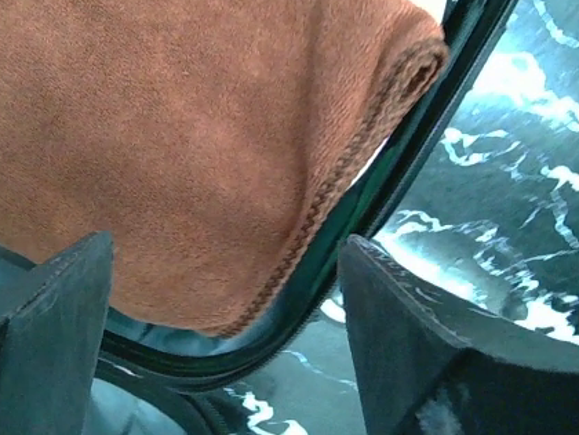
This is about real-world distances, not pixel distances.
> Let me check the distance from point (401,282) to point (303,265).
About 13.2 cm.
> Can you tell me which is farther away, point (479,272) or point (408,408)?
Point (479,272) is farther.
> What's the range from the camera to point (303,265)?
Around 24.2 cm.
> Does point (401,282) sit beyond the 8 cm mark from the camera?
Yes.
